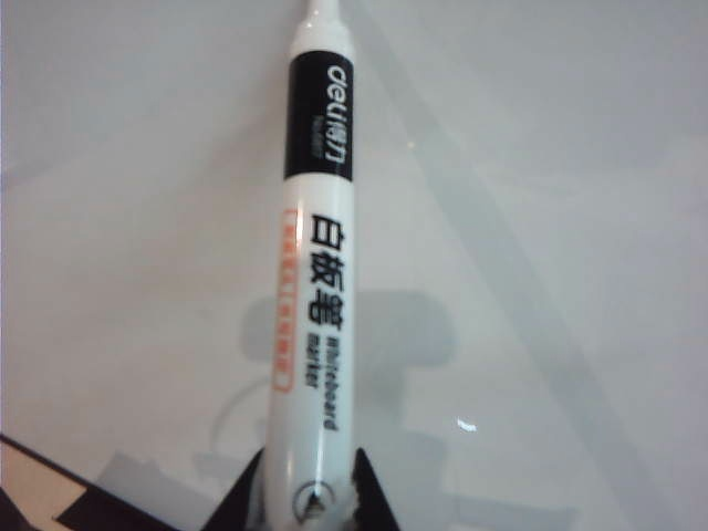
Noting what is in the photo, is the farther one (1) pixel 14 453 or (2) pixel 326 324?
(1) pixel 14 453

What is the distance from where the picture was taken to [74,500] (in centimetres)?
45.4

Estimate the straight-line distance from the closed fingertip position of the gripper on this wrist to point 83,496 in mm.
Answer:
466

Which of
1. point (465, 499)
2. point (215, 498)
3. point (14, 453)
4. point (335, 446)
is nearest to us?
point (335, 446)

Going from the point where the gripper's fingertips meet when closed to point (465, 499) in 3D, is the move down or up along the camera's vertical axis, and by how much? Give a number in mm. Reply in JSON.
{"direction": "down", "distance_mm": 75}

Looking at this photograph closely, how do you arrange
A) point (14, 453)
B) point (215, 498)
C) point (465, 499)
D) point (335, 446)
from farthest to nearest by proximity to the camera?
1. point (14, 453)
2. point (215, 498)
3. point (465, 499)
4. point (335, 446)

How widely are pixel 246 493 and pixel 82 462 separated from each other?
0.421 m

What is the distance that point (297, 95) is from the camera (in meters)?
0.111

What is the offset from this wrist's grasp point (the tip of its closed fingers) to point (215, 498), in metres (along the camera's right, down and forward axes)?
(-0.092, 0.127, 0.258)

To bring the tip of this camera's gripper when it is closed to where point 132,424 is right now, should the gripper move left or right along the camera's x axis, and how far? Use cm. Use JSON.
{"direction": "left", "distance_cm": 15.1}

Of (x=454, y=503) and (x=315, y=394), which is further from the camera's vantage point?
(x=454, y=503)

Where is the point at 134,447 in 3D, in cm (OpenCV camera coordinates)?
(-16.4, 13.3, 36.7)

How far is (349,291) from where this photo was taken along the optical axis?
10.0 centimetres

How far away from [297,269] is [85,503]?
0.474 meters

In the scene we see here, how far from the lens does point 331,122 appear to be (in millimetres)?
110

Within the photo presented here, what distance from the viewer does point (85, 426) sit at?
0.383 metres

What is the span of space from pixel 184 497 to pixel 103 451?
0.076 m

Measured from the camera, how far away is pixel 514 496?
23.8 centimetres

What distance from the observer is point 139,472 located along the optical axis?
0.384m

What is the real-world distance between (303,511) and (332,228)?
0.051m

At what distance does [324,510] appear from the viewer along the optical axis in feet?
0.263

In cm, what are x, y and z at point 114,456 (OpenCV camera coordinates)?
(-18.8, 14.7, 38.7)

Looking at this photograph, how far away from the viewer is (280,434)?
0.088 m

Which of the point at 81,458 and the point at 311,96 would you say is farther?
the point at 81,458

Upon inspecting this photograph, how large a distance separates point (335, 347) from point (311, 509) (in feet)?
0.090

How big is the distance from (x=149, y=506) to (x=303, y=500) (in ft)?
1.328

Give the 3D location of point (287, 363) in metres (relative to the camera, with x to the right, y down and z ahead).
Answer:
(-0.013, 0.018, 0.091)
